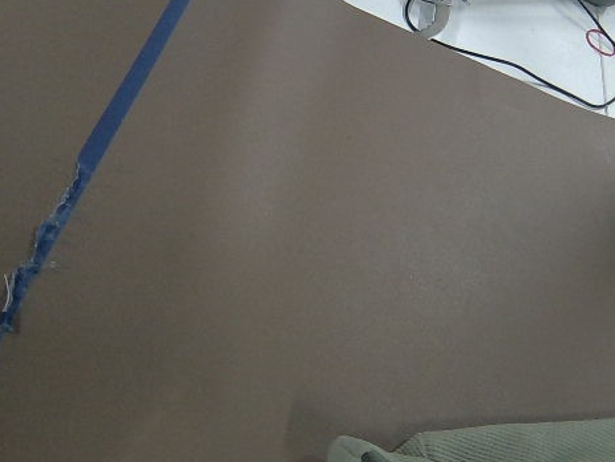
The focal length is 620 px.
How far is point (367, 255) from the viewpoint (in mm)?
324

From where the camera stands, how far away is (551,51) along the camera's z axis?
2.179 feet

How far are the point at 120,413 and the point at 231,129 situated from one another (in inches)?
6.22

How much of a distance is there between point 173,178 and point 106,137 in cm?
3.8

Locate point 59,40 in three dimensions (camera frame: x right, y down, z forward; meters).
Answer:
(-0.130, -0.100, 0.332)

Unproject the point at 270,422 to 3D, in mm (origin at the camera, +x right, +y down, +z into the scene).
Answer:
(-16, 82, 266)

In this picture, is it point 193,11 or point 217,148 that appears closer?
point 217,148

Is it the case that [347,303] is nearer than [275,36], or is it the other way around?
[347,303]

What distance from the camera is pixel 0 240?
270 millimetres

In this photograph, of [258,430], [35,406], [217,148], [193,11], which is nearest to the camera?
[35,406]

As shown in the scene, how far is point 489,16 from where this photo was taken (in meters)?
0.66

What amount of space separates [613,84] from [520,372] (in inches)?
19.03

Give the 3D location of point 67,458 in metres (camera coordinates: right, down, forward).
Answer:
(-0.089, 0.085, 0.237)

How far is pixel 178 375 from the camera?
26.4cm

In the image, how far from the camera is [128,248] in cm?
28.6

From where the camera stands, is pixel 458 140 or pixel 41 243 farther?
pixel 458 140

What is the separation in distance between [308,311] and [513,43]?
478 millimetres

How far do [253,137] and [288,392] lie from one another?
14.0cm

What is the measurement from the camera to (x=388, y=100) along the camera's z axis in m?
0.39

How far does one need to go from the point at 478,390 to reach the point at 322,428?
0.279 feet

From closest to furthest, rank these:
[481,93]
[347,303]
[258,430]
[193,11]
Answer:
[258,430], [347,303], [193,11], [481,93]

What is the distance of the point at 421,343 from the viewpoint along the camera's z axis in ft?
1.01

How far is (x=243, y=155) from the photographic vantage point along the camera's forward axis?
33.1cm
